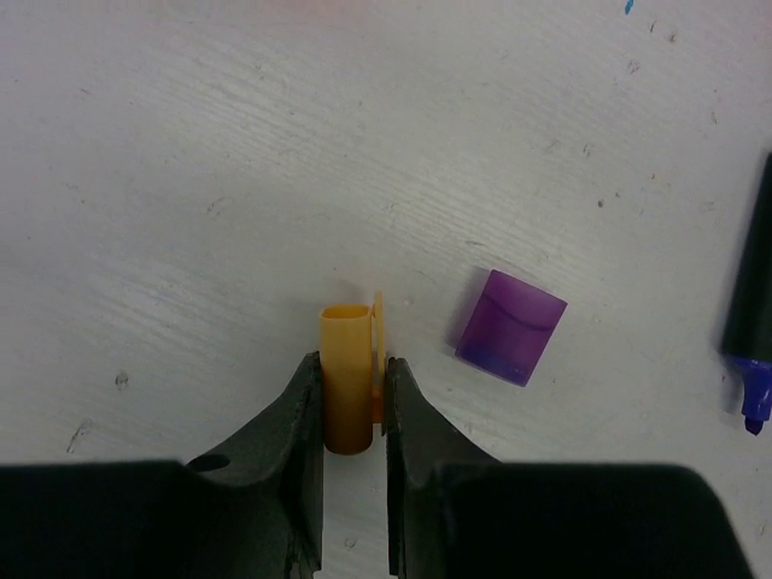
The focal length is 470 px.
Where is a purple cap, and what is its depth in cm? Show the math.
Position in the image: (515, 316)
Edges: (489, 371), (530, 285)
Size in pixels = sqrt((530 - 489)**2 + (371 - 285)**2) = 95 px
True size ~ 2.9 cm
Depth = focal length * true size / size in pixels = 470 * 2.9 / 95 = 14.3 cm
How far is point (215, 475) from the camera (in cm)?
6.7
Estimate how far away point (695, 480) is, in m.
0.035
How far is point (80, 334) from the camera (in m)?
0.142
